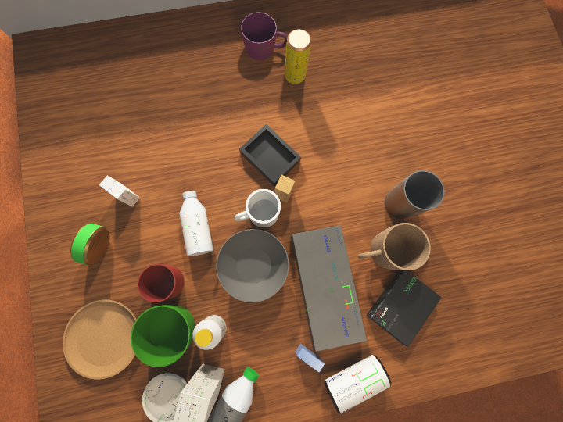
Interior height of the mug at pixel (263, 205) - 75 millimeters
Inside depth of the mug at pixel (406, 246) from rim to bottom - 98 millimeters
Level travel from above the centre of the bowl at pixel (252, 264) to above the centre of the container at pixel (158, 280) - 194 millimeters
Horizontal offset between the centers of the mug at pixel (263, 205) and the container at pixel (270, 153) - 135 millimeters
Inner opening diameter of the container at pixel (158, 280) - 71 millimeters
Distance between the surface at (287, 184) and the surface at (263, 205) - 101 millimeters
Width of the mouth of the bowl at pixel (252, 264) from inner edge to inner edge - 147 millimeters
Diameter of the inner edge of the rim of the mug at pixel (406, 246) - 88 millimeters
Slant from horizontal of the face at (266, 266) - 0 deg
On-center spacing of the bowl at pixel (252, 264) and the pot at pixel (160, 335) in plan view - 220 millimeters
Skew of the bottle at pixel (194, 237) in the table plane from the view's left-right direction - 77 deg
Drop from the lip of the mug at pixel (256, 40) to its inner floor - 71 millimeters
